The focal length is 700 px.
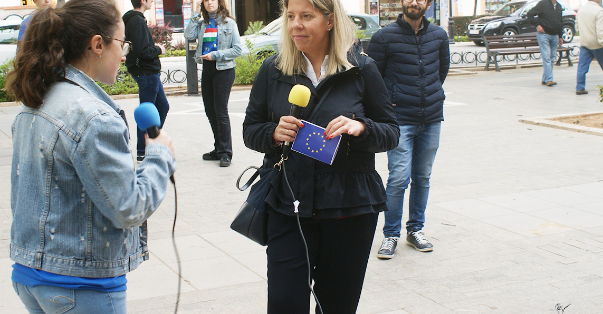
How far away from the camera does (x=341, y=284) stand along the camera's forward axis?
2809 millimetres

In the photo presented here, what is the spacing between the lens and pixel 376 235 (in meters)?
5.45

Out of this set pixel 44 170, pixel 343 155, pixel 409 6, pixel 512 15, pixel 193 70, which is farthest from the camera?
pixel 512 15

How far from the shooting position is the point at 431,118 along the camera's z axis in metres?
4.88

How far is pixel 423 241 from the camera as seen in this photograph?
506 cm

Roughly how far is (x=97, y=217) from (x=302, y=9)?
4.10ft

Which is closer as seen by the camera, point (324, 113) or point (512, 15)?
point (324, 113)

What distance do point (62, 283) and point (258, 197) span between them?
0.98m

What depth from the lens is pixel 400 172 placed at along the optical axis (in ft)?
16.0

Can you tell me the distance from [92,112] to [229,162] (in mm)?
6061

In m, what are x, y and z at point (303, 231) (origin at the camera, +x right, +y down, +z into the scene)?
(0.01, 0.29, 2.73)

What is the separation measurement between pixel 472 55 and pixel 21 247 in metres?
23.2

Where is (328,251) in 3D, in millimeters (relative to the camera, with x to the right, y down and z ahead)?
(107, 374, 2784)

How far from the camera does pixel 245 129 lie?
2977 millimetres

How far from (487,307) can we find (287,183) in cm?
187

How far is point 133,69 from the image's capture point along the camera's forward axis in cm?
760

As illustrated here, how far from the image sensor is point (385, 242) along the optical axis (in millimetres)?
4961

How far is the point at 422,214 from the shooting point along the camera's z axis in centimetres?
513

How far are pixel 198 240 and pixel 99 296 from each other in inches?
129

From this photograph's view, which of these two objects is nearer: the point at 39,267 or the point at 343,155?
the point at 39,267

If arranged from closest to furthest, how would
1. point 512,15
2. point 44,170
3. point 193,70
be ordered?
point 44,170 → point 193,70 → point 512,15

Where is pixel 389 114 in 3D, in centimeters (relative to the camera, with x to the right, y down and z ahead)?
(37, -18, 293)

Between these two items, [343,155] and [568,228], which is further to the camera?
[568,228]
